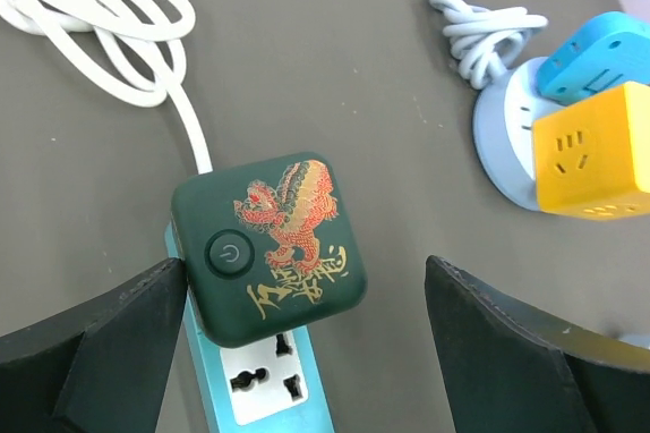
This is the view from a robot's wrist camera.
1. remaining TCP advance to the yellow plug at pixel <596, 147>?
Around 9.8 centimeters to go.
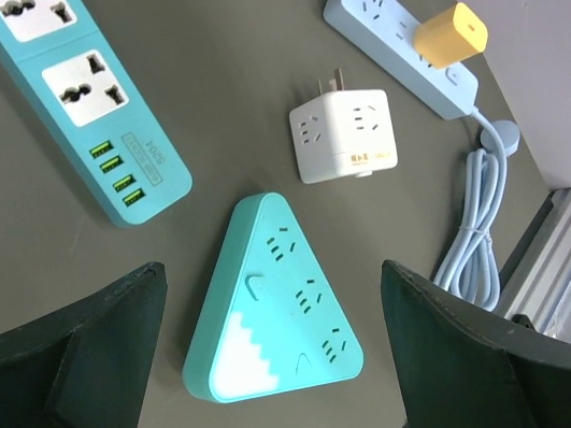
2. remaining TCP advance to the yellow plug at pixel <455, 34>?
Around 24.9 centimeters to go.
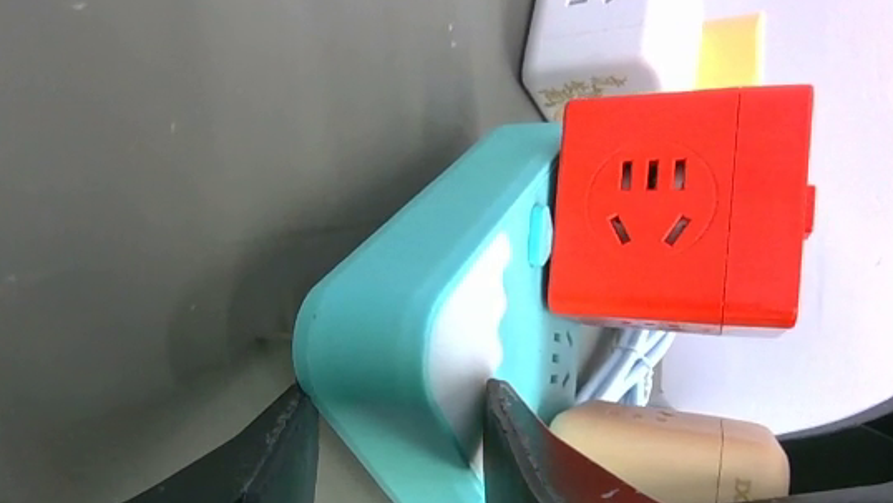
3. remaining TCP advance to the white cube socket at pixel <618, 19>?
Around 15.8 centimeters to go.
